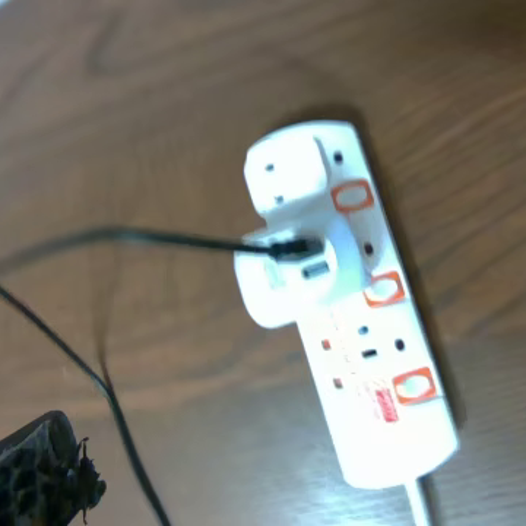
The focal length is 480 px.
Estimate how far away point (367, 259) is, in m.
0.261
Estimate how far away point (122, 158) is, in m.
0.344
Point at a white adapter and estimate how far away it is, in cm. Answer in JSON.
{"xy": [338, 291], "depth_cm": 24.0}
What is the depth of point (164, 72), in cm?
33.3
